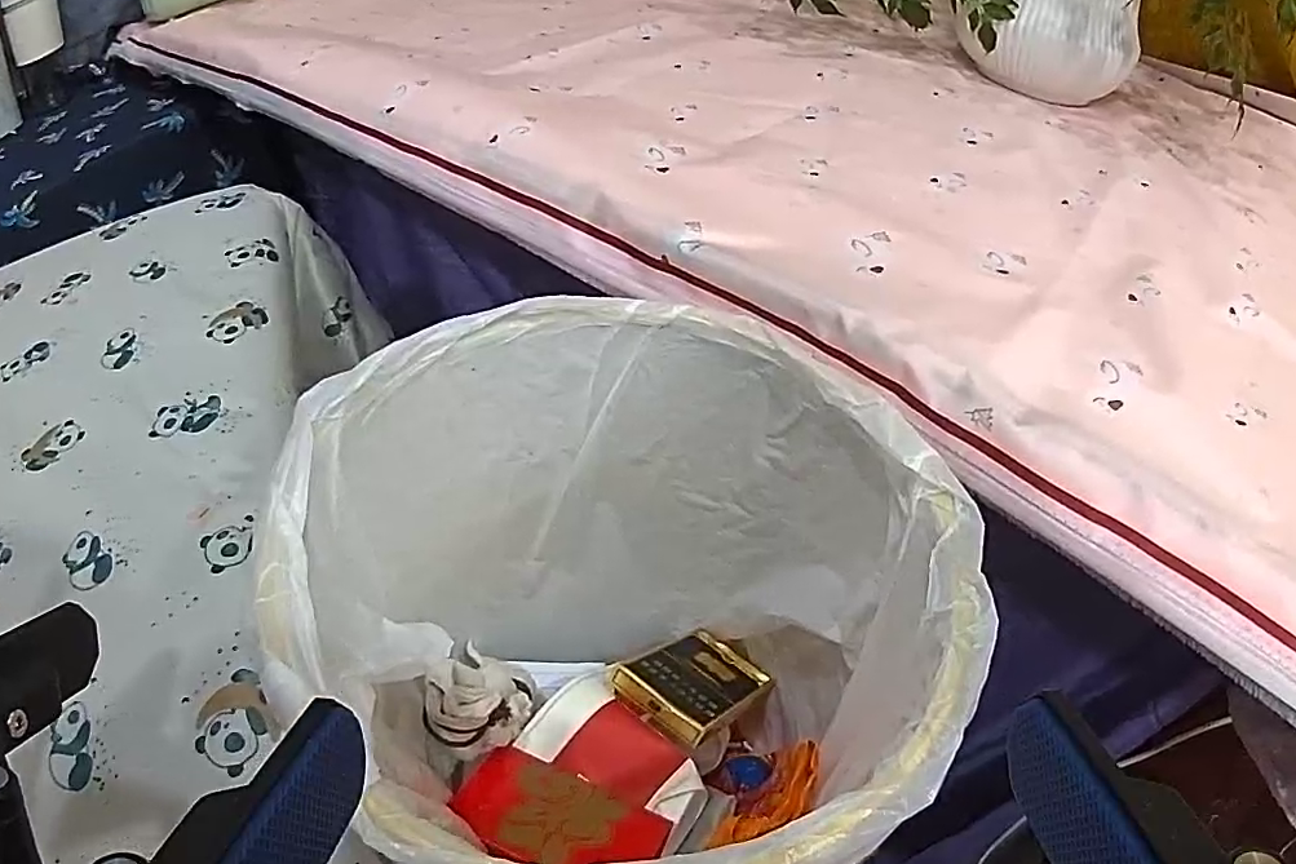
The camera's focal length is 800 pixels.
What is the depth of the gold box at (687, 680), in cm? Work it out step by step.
Physical size ≈ 5.9 cm
Endpoints: (652, 651), (739, 724)
Size in pixels = √((739 - 652)² + (724 - 651)²) = 114 px
Distance = focal length × physical size / size in pixels = 800 × 5.9 / 114 = 41.4 cm
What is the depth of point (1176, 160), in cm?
49.5
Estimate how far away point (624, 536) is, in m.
0.43
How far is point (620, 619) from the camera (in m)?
0.47
